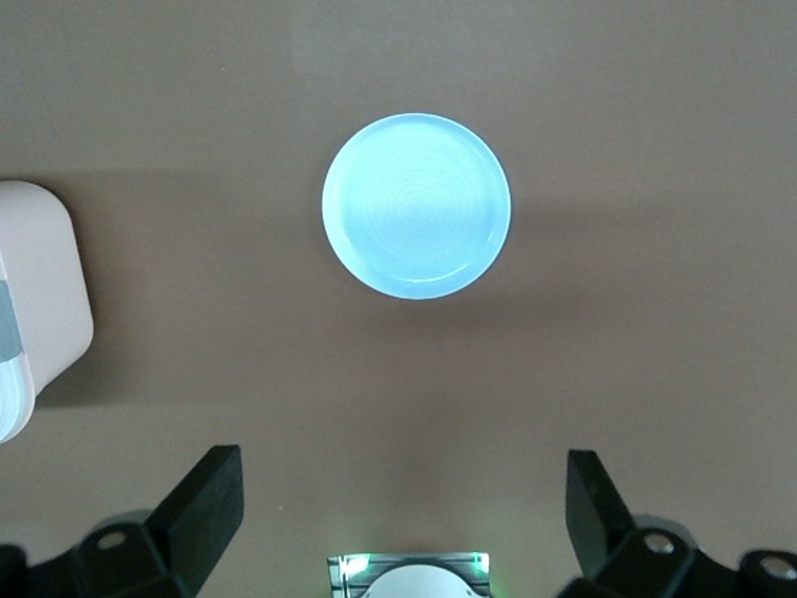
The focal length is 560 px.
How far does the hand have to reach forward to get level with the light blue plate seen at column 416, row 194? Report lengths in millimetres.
403

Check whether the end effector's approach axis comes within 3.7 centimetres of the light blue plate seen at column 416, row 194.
no

